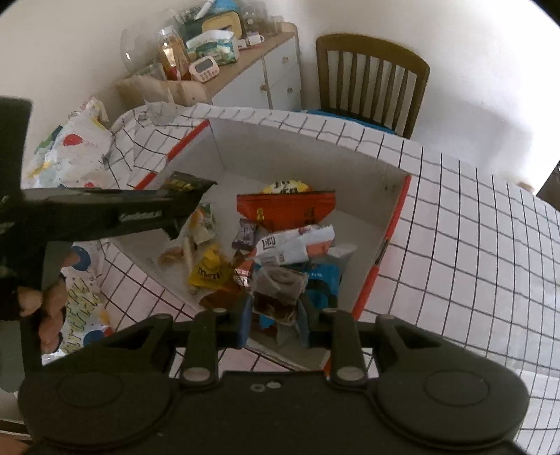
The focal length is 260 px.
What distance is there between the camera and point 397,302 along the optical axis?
0.269m

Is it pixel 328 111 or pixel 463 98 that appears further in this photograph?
pixel 328 111

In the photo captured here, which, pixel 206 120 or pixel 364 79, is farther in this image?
pixel 364 79

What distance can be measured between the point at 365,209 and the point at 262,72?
631 mm

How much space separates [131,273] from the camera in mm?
332

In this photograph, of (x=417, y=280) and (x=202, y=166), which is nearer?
(x=417, y=280)

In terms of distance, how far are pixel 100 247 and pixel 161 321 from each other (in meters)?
0.366

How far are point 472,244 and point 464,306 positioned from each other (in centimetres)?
9.5

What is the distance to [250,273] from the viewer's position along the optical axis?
10.07 inches

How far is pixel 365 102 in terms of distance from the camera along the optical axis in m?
0.898

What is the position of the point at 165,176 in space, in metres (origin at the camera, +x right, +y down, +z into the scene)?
(-0.137, -0.078, 0.300)

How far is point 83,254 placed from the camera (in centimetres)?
30.1

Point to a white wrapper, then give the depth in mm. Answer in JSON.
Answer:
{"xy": [294, 245], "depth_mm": 220}

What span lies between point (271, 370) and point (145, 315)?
0.174m

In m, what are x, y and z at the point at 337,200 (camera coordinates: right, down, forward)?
(0.080, -0.049, 0.325)

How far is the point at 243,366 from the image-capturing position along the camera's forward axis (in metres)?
0.255

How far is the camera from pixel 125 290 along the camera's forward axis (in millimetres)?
318

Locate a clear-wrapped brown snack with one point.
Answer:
(276, 291)

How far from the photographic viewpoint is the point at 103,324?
0.909 feet
